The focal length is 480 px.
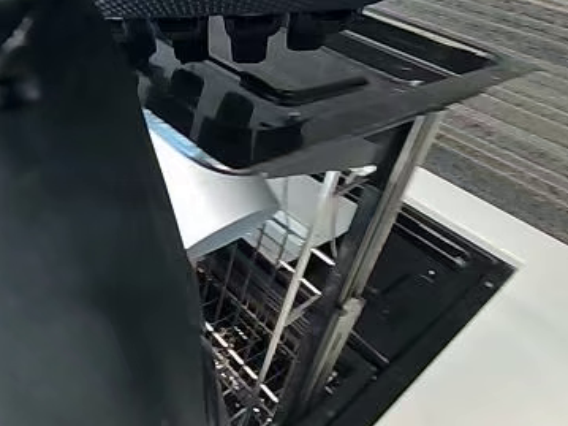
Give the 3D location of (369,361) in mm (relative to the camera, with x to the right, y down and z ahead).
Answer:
(65, 117, 410)

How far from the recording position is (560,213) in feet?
2.066

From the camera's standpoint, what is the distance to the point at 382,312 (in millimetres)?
454

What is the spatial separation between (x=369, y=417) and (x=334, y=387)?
0.030 meters

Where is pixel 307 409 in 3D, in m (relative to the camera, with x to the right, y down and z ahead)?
(0.014, 0.137, 0.362)

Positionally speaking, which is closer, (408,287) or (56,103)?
(56,103)

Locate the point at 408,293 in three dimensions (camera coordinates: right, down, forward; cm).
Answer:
(11.4, 7.4, 48.1)

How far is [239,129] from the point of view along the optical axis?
133mm

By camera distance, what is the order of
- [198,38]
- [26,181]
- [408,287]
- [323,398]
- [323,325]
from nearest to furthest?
1. [26,181]
2. [198,38]
3. [323,325]
4. [323,398]
5. [408,287]

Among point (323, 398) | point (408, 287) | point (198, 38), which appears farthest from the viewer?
point (408, 287)

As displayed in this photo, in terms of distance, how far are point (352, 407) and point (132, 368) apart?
0.341 meters

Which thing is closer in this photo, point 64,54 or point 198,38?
point 64,54

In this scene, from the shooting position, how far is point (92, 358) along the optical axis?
5.8cm

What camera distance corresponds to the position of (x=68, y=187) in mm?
50

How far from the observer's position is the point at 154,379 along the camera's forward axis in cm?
6.5

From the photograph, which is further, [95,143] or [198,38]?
[198,38]

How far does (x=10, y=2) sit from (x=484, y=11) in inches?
26.26

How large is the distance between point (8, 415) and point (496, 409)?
41.4 centimetres

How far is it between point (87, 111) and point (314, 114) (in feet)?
0.344

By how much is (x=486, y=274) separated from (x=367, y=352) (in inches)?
7.35

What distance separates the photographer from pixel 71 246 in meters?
0.052

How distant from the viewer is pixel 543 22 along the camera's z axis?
573 millimetres

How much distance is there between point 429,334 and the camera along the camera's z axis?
44.8 centimetres
